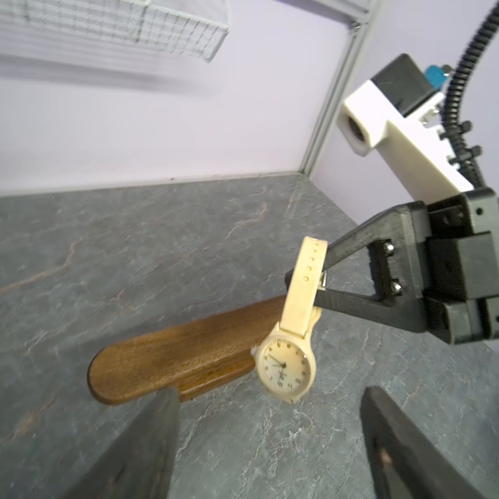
Q1. Fingertips to the cream watch near column 294, row 333: how far in mm? Digits only.
A1. 55

Q2. Quick sanity check: is the stand near column 174, row 363 closer than 400 mm to the end effector tips?
A2. yes

